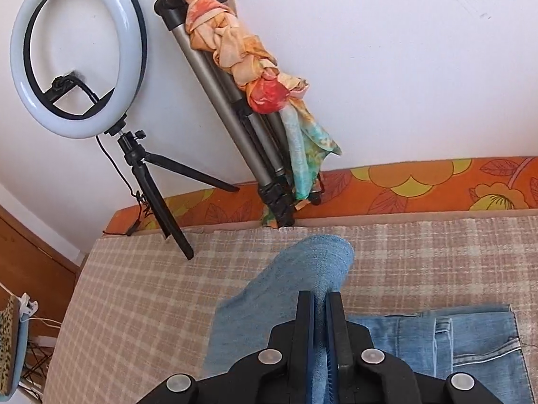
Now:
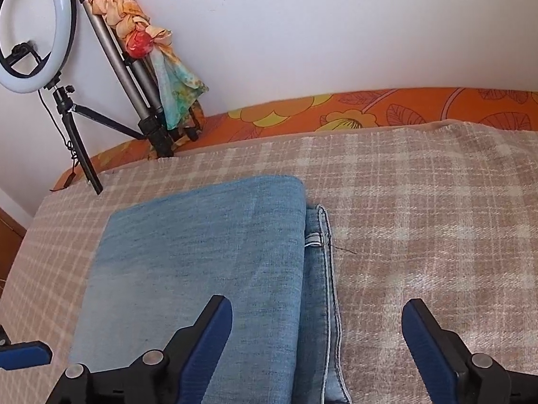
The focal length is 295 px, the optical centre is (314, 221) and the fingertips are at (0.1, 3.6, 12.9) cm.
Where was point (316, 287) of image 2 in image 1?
[521, 386]
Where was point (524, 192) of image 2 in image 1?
out of view
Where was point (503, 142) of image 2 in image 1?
out of view
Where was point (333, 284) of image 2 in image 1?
[528, 378]
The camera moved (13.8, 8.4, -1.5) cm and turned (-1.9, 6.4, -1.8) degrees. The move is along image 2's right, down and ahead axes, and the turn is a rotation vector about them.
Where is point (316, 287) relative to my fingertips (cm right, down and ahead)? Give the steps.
In image 1: (521, 386)
Lens distortion: too large to triangulate
Depth ≈ 19.5 cm
Right of the camera = (x - centre x) · depth / focal length = (316 - 314) · 19.5 / 295 = 0.1 cm
Down from the camera = (y - centre y) · depth / focal length = (287 - 221) · 19.5 / 295 = 4.4 cm
Offset = (right, down, depth) - fingertips = (0.1, 4.4, 19.5) - (0.1, 3.6, 12.9) = (0.0, 0.8, 6.6) cm
Between the fingers? no
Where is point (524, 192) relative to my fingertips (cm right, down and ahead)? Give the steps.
In image 1: out of view, so can't triangulate
Depth ≈ 20.1 cm
Right of the camera ≈ 17.6 cm
Down from the camera ≈ -2.5 cm
Offset = (right, down, depth) - fingertips = (17.6, -2.5, 20.1) - (0.1, 3.6, 12.9) = (17.5, -6.1, 7.2) cm
Between the fingers? no
